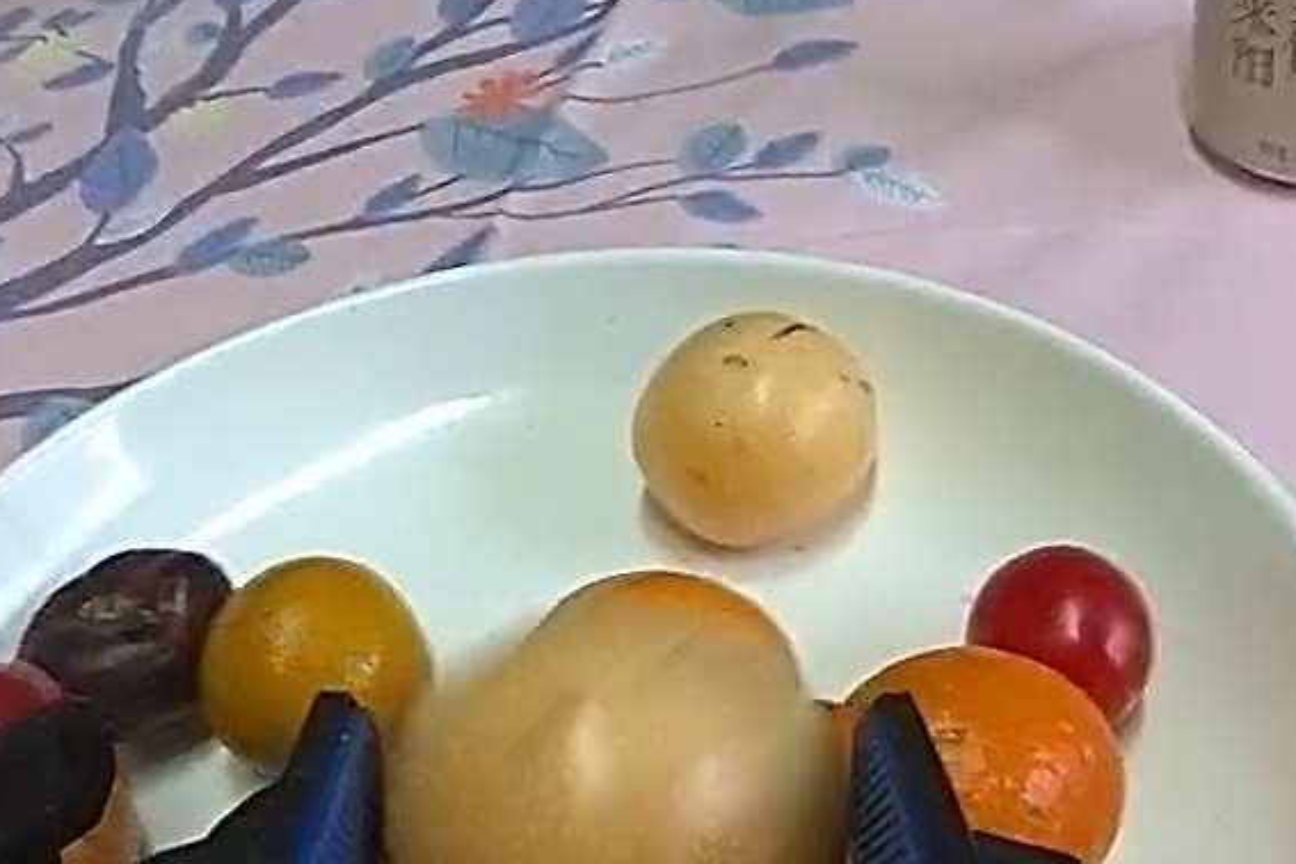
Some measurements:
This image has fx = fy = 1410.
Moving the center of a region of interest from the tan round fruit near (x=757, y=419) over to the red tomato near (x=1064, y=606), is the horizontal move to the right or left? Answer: Right
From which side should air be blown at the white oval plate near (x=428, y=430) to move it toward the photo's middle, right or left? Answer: Left
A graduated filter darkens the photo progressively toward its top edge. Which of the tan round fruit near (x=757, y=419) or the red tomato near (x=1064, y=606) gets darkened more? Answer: The tan round fruit
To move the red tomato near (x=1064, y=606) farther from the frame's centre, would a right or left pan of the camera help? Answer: Left
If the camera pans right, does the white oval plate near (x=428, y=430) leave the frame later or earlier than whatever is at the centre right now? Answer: Earlier
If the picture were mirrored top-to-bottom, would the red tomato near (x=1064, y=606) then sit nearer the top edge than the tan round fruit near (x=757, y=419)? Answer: Yes
